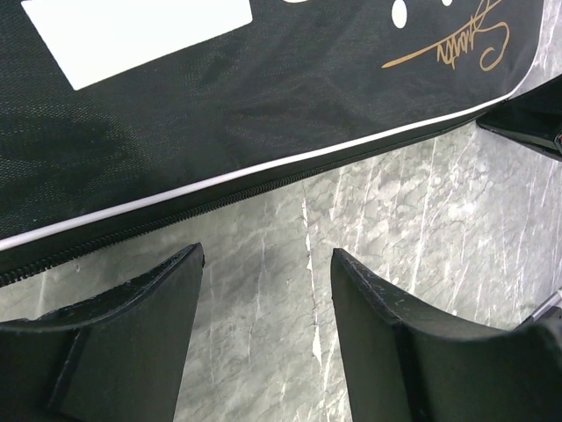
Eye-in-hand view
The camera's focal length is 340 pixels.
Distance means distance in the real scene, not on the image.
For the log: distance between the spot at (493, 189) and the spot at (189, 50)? Approximately 35.5 cm.
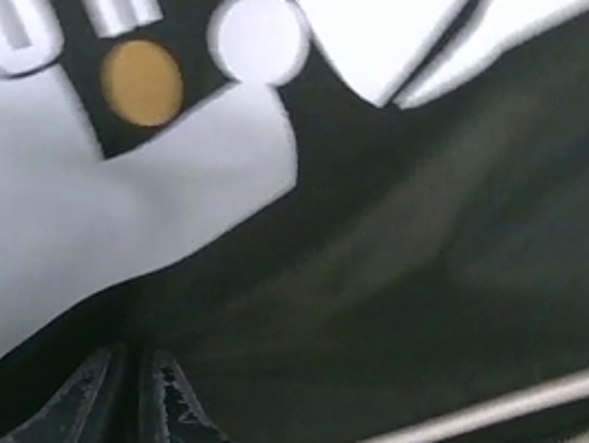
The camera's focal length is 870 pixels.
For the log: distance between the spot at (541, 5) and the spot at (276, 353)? Approximately 8.4 cm.
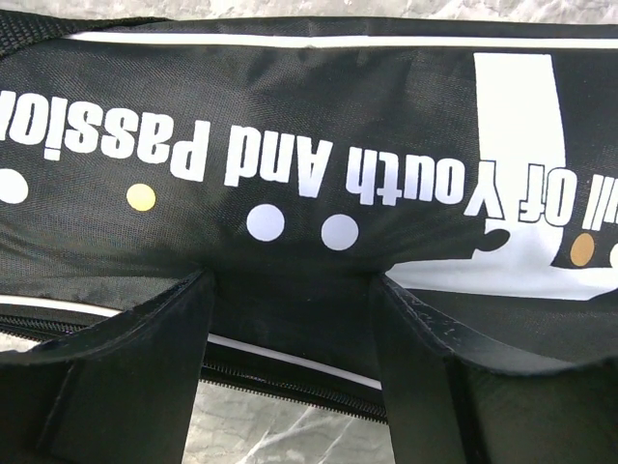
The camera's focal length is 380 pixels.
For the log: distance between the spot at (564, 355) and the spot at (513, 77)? Approximately 11.4 cm.
